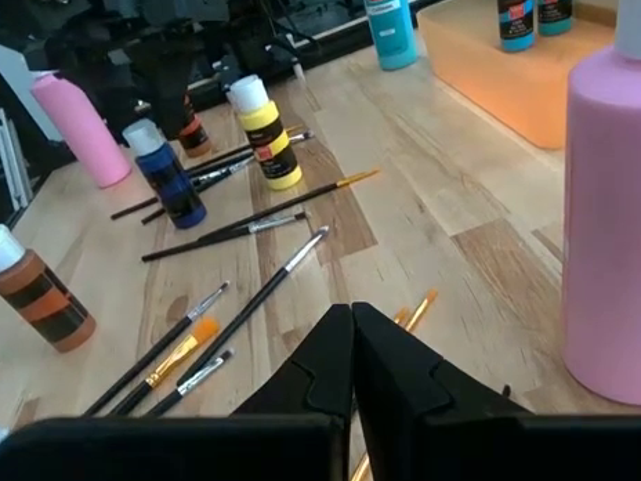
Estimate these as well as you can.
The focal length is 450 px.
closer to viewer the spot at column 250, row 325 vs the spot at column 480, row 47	spot at column 250, row 325
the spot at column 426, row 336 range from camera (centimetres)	24.5
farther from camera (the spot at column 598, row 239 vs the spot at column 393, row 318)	spot at column 393, row 318
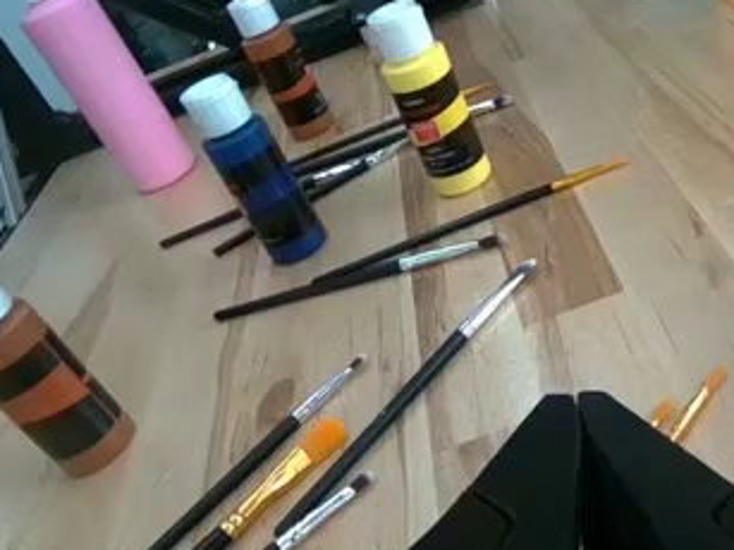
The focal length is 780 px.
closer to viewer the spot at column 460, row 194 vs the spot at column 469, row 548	spot at column 469, row 548
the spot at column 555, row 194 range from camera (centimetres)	37.9
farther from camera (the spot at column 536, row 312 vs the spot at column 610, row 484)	spot at column 536, row 312
